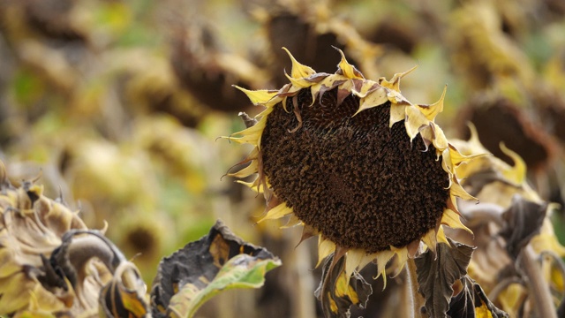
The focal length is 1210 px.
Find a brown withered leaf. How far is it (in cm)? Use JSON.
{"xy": [522, 223], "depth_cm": 118.6}
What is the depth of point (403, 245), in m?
0.98
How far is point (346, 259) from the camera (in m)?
1.00
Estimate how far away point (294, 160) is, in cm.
99.7
